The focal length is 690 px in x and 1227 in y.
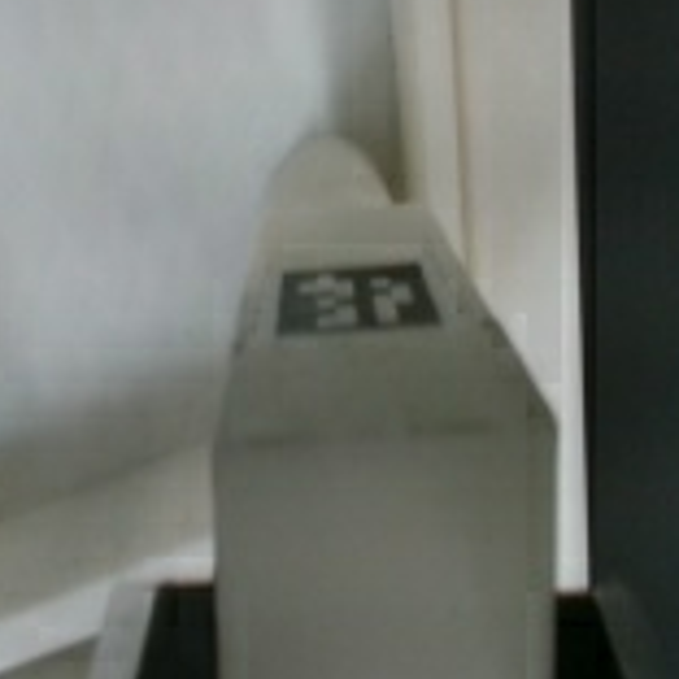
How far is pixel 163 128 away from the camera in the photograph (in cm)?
14.8

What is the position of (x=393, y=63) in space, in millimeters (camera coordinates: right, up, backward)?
(12, 35, -152)

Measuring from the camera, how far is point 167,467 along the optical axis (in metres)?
0.162

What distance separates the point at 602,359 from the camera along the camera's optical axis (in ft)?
0.576

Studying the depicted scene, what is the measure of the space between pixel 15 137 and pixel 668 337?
15.7 centimetres

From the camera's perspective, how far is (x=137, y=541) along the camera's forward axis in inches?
5.92

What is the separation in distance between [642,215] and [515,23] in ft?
0.200

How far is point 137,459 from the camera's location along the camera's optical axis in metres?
0.163

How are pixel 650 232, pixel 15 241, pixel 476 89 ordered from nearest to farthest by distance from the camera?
pixel 476 89, pixel 15 241, pixel 650 232

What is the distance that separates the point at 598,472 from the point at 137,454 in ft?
0.384

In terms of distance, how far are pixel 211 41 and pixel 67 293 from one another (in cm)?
4.5

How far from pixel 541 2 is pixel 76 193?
0.324 feet

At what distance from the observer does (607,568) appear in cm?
18.9

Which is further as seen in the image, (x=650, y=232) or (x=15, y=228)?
(x=650, y=232)

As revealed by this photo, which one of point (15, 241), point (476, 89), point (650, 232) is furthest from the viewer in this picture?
point (650, 232)

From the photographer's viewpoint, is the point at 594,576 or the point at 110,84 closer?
the point at 110,84

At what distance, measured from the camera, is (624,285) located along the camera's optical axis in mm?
172

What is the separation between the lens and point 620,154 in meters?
0.165

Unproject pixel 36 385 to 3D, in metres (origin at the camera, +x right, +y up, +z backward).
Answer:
(-0.069, -0.006, -0.155)

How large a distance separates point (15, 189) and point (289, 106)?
6.0cm

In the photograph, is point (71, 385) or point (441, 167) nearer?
point (441, 167)

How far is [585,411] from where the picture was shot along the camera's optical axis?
0.178 m

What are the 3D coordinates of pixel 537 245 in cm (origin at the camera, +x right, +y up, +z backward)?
(3.9, 1.0, -13.6)
